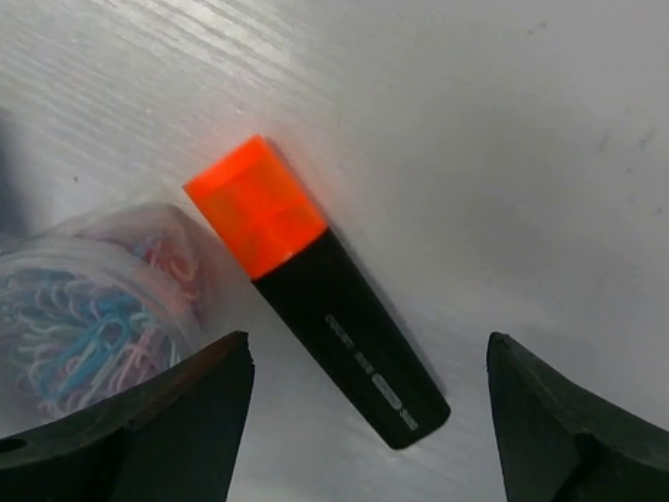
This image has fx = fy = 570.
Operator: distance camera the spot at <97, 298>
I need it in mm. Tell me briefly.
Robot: Estimated at 131 mm.
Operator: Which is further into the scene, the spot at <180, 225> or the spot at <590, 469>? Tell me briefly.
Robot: I think the spot at <180, 225>.
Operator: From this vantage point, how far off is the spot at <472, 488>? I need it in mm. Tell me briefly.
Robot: Looks like 191 mm.
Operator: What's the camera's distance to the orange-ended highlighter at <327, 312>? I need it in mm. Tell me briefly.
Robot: That's 164 mm.
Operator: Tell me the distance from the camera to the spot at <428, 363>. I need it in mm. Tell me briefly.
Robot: It's about 181 mm away.
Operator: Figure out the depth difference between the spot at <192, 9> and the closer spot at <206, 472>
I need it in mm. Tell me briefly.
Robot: Depth difference is 46 mm.
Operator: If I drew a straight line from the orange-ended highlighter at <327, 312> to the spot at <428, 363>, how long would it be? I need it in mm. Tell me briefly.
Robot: Roughly 41 mm.
